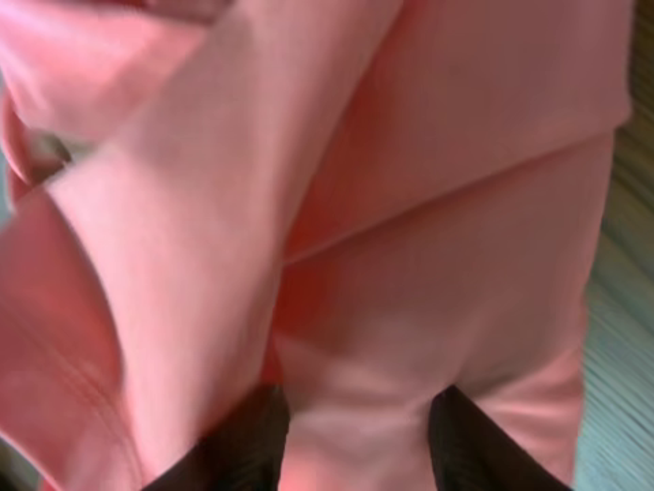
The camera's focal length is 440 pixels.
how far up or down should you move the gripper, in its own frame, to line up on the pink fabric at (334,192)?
32mm up

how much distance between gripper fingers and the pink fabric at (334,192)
approx. 59mm

